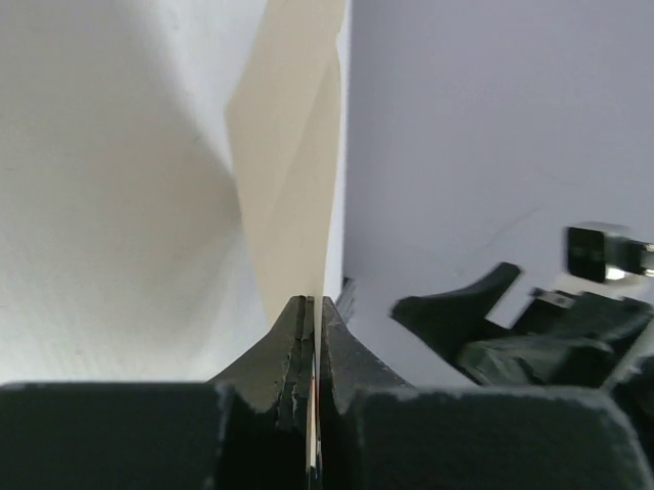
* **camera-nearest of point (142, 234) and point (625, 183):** point (142, 234)
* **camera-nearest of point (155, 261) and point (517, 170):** point (155, 261)
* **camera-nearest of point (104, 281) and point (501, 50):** point (104, 281)
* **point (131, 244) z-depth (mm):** 245
